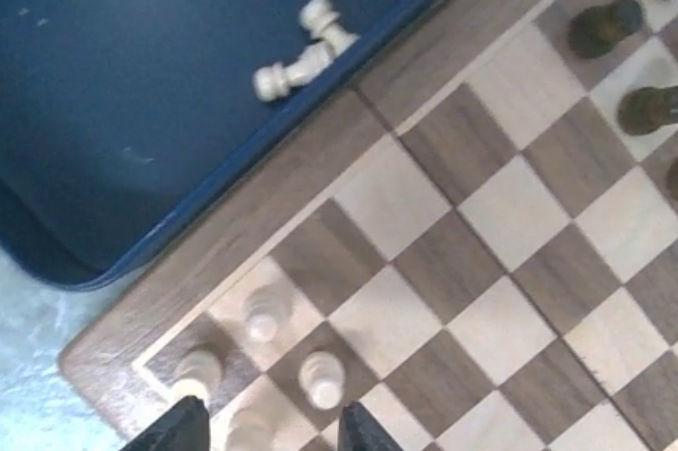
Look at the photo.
- the navy tray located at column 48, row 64 distance to camera: 25 centimetres
- the square wooden chessboard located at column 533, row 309 distance to camera: 24 centimetres
- left or right from the jaws to the navy tray: Left
